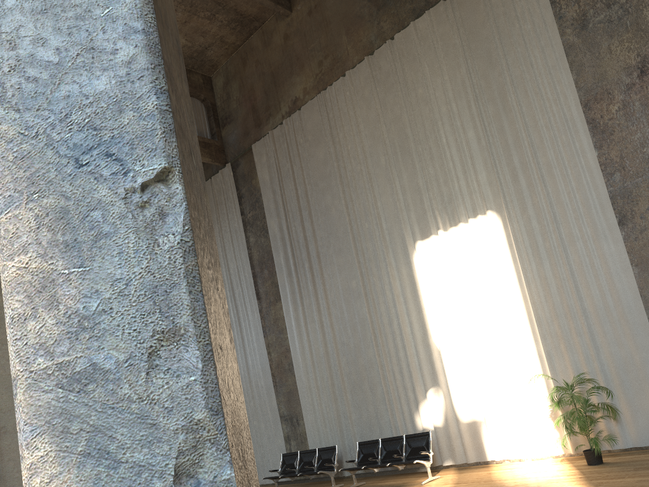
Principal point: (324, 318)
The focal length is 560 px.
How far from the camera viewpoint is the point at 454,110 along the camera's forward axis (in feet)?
34.4

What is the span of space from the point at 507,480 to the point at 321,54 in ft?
33.4

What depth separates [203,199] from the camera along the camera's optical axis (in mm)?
1165

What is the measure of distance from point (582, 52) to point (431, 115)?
9.10 feet

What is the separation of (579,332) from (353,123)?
6.54m

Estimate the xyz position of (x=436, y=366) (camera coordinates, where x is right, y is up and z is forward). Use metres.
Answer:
(2.18, -0.92, 10.81)

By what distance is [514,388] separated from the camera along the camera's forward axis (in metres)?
9.70

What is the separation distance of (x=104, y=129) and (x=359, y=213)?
11345mm

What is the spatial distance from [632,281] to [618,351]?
1.10 m

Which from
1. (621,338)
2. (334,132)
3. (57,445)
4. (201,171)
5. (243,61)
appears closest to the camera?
(57,445)

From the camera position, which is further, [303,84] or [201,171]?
[303,84]

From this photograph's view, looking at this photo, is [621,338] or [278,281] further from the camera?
[278,281]

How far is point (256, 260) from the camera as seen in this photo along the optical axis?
14795 mm

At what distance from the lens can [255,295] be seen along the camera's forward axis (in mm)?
14611

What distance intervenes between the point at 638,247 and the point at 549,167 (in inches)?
75.9

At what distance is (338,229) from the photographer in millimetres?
12538

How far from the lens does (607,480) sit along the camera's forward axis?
22.6ft

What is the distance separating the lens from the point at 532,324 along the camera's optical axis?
9.53m

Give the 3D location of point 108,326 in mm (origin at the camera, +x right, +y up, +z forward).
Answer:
(-348, -13, 899)

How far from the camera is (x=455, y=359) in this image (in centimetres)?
1055

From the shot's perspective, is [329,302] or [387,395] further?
[329,302]

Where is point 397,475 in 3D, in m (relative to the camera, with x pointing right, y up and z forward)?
(1.49, -3.19, 11.33)

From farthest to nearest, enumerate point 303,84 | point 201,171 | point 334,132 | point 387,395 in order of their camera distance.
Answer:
point 303,84
point 334,132
point 387,395
point 201,171
